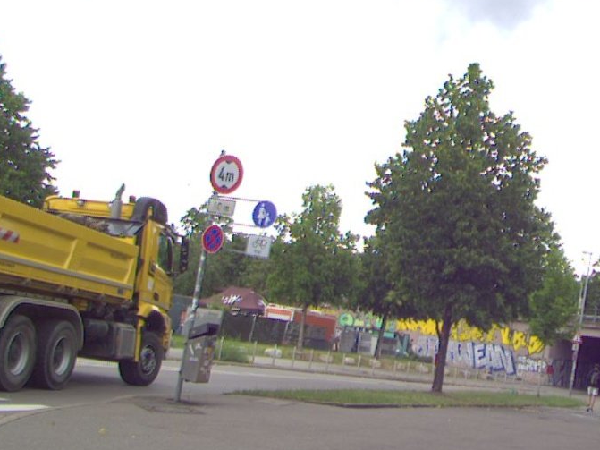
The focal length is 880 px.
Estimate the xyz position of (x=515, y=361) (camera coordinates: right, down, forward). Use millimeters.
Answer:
(19053, 11555, 75719)

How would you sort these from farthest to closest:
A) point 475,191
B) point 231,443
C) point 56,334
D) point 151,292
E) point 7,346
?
point 475,191
point 151,292
point 56,334
point 7,346
point 231,443

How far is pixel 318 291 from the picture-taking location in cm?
5233

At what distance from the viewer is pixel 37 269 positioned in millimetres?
13337

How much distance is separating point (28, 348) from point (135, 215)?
4723 millimetres

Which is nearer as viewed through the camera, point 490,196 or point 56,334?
point 56,334

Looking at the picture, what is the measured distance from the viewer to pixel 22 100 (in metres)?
36.1

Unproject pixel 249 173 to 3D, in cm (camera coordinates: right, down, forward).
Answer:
(-72, -72, 1356)

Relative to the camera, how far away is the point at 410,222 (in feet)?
81.0

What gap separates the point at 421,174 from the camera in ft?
79.0

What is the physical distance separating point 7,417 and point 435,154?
15.9 meters

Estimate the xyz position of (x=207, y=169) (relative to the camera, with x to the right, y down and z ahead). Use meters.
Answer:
(-1.33, -0.77, 13.76)

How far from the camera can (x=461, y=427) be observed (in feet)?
47.6

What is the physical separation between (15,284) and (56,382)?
198cm

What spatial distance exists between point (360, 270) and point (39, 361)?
38374mm

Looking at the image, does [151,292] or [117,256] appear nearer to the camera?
[117,256]

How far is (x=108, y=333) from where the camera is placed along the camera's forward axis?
16216 millimetres

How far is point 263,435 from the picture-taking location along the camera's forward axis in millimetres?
10453

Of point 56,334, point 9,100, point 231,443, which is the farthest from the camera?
point 9,100

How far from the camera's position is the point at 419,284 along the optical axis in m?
24.0

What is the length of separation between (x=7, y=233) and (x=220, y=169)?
3094 millimetres

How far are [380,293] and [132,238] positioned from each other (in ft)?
143

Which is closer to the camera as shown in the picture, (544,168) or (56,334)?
(56,334)
